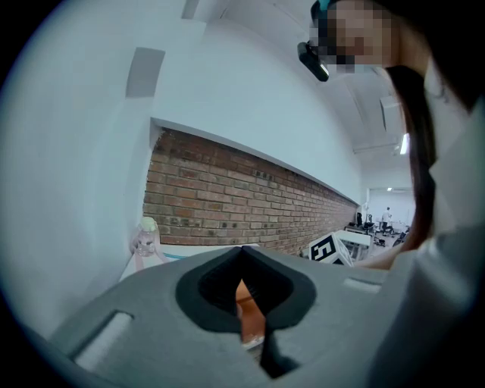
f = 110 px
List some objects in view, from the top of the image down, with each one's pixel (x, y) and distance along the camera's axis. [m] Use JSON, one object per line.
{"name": "clear plastic bottle", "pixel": [145, 239], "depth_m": 0.412}
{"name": "white cube with black marker", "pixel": [329, 248], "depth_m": 0.163}
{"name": "white table", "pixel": [164, 254], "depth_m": 0.483}

